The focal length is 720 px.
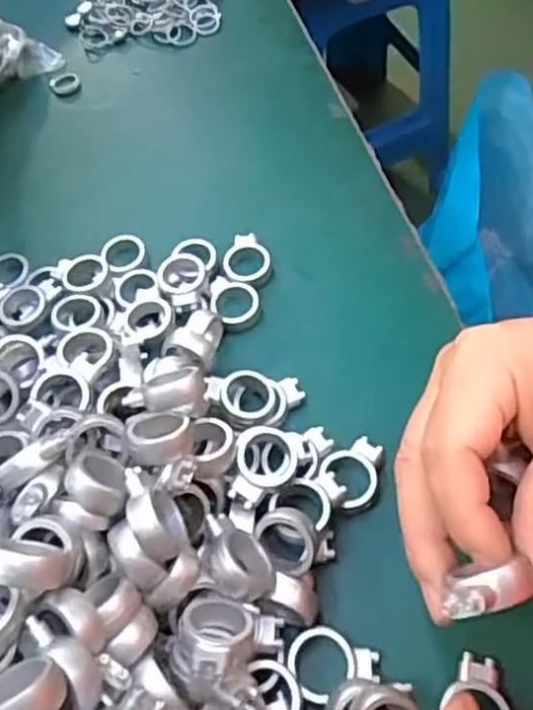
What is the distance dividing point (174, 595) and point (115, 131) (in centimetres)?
32.0

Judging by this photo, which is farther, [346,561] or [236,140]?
[236,140]

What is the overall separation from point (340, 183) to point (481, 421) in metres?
0.225

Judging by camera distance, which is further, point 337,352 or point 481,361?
point 337,352

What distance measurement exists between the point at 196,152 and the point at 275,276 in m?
0.126

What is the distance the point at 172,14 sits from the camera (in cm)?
52.0

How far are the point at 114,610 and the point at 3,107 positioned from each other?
14.78 inches

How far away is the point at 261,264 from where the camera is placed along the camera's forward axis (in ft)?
1.307

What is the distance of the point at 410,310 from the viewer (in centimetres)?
37.5

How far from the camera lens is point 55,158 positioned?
0.465m

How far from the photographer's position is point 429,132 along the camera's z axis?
1.182 metres

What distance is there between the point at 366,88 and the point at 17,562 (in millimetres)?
1408

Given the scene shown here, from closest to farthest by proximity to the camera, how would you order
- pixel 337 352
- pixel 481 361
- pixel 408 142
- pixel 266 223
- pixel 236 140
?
1. pixel 481 361
2. pixel 337 352
3. pixel 266 223
4. pixel 236 140
5. pixel 408 142

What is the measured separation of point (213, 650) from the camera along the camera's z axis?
25.9 cm

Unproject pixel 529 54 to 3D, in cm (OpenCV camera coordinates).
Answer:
(48.7, -55.5, 128.5)

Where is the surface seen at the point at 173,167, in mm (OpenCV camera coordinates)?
(-62, -124, 463)

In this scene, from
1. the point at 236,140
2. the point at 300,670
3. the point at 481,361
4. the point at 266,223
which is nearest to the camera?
the point at 481,361

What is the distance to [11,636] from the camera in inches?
9.61

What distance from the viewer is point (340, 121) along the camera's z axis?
1.475ft

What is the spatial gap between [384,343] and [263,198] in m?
0.129

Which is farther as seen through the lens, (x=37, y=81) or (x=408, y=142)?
(x=408, y=142)

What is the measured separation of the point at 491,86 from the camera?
58.9 cm

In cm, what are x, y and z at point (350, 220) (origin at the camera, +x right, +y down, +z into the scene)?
(4.9, -7.8, 41.1)
